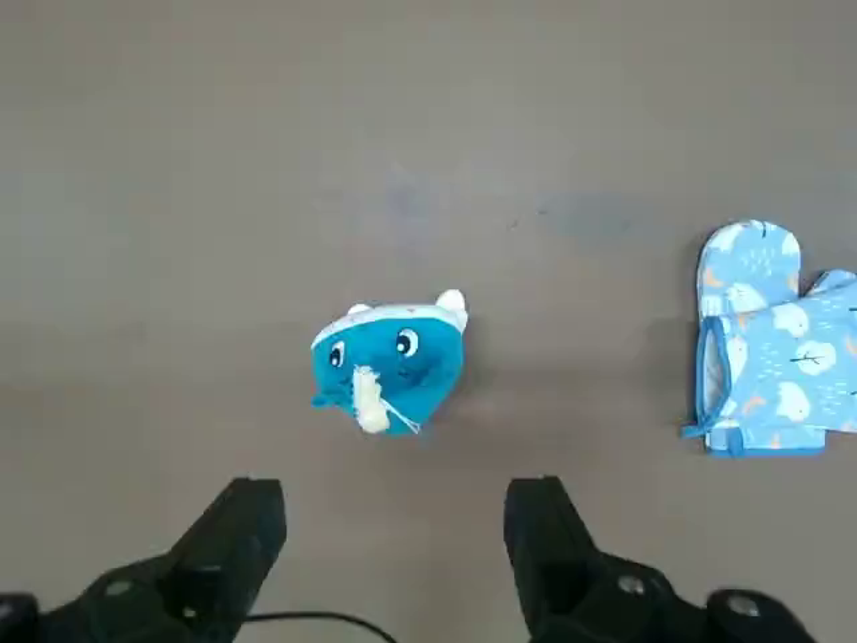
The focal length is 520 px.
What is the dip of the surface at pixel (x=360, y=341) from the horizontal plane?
45°
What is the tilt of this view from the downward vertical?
7°
